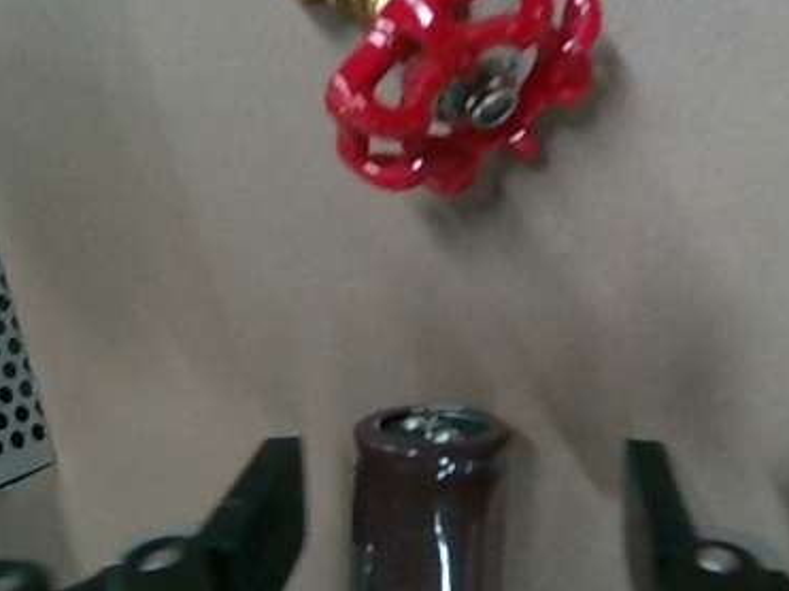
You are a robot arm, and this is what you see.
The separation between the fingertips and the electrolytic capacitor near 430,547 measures 0.8 in.
